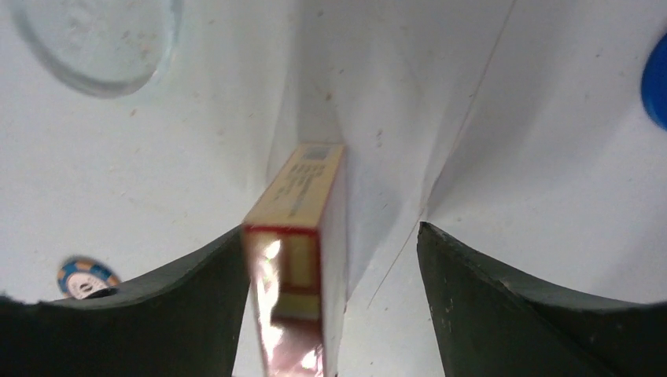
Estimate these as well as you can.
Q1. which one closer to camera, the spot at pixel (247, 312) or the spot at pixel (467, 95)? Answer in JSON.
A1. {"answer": "spot at pixel (467, 95)"}

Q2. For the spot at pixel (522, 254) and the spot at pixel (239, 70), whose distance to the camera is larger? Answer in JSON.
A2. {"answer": "spot at pixel (522, 254)"}

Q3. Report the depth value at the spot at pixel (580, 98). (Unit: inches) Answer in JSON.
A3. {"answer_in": 4.9}

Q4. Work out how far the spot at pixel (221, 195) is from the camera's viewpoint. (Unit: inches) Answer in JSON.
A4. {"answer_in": 6.3}

